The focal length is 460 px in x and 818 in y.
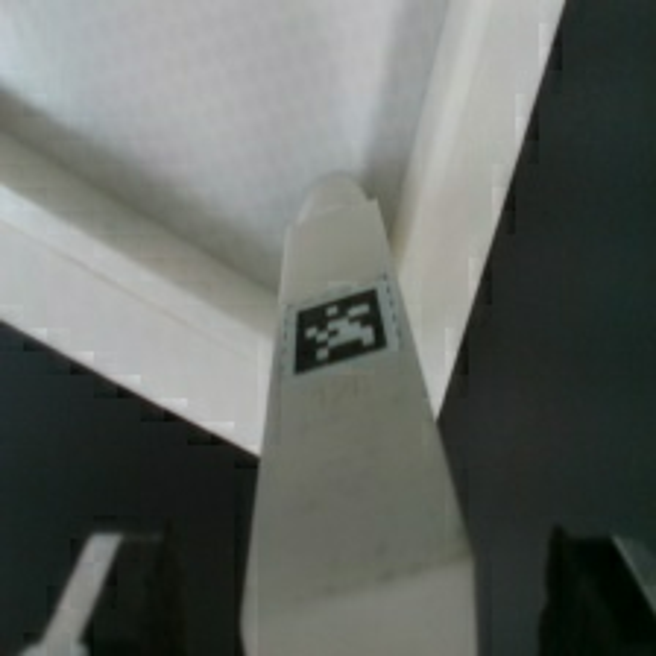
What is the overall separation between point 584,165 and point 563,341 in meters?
0.042

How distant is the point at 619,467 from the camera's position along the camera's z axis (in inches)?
8.33

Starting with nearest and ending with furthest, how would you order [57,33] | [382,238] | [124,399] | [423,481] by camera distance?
[423,481] → [382,238] → [57,33] → [124,399]

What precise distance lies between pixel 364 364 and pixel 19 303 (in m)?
0.131

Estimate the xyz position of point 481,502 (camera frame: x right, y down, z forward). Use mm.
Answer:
(68, 46, 213)

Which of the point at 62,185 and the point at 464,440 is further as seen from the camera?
the point at 464,440

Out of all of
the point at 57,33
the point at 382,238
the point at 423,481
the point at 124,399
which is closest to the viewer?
the point at 423,481

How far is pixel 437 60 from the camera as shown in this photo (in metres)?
0.160

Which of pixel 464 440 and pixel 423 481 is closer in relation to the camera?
pixel 423 481

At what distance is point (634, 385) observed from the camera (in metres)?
0.202

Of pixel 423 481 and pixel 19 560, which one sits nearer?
pixel 423 481

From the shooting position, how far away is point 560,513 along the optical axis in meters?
0.216

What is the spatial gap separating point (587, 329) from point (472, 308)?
0.049 meters

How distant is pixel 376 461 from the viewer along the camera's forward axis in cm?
7.3

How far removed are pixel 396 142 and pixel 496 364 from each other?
0.071m

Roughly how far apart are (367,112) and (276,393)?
3.85 inches

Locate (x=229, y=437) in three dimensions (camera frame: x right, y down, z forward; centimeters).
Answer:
(-3.8, 2.4, 16.9)

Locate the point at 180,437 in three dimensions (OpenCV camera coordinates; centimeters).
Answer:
(-6.6, 2.8, 20.1)

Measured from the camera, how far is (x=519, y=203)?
0.597 feet

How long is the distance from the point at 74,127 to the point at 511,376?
180mm

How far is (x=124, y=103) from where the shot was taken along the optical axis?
0.166m

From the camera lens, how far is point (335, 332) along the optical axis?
0.329 ft

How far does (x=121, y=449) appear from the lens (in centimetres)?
20.2
